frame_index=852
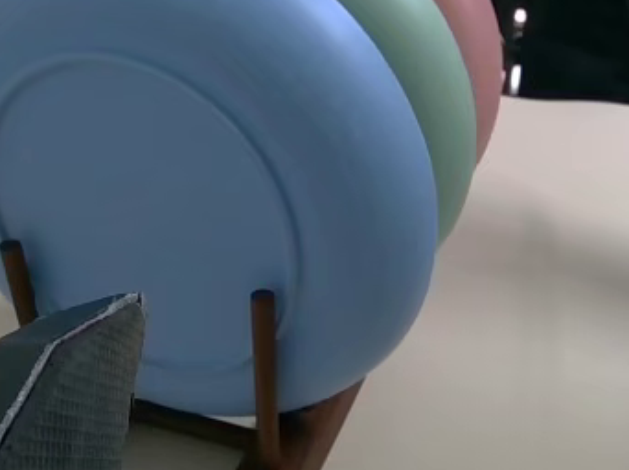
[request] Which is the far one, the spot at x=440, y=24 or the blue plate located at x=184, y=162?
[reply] The spot at x=440, y=24.
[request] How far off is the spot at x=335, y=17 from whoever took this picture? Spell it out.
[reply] Eight inches.
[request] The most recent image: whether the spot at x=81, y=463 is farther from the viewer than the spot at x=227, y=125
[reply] No.
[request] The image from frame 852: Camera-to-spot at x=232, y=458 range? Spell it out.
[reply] Eleven inches.
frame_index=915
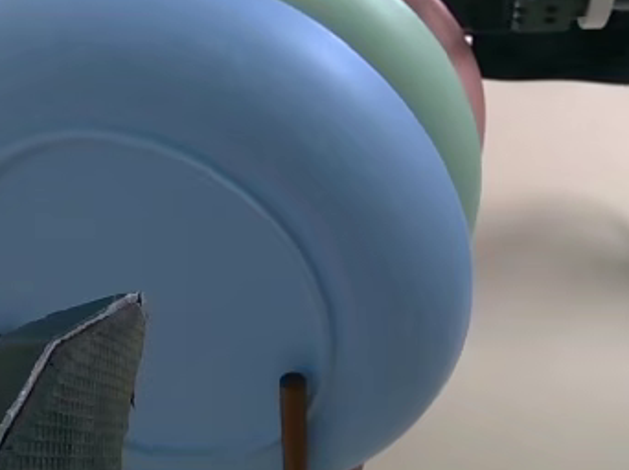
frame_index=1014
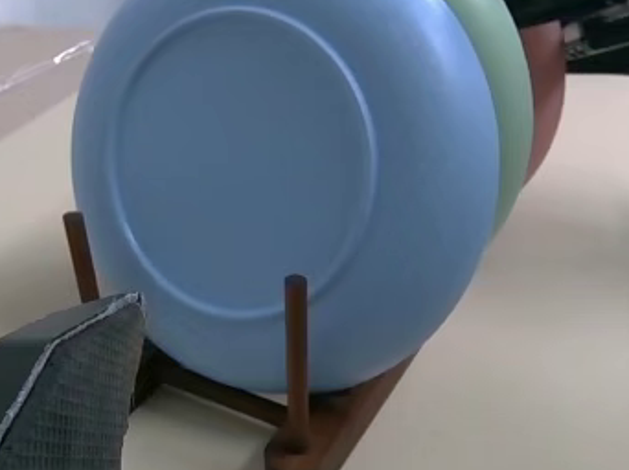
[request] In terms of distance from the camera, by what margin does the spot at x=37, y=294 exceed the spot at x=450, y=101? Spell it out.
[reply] Five inches.
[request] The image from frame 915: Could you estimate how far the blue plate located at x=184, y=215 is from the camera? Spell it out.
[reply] Seven inches.
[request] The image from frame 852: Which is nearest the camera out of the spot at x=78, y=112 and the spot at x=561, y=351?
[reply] The spot at x=78, y=112.
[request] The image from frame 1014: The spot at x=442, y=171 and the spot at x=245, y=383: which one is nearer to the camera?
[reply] The spot at x=442, y=171.
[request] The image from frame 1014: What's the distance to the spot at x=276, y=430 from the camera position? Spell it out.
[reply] Eleven inches.
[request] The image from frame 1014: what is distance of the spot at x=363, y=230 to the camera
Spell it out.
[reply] Ten inches.
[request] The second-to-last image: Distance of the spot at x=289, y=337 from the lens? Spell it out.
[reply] Eight inches.
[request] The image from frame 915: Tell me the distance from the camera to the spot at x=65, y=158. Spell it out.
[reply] Seven inches.
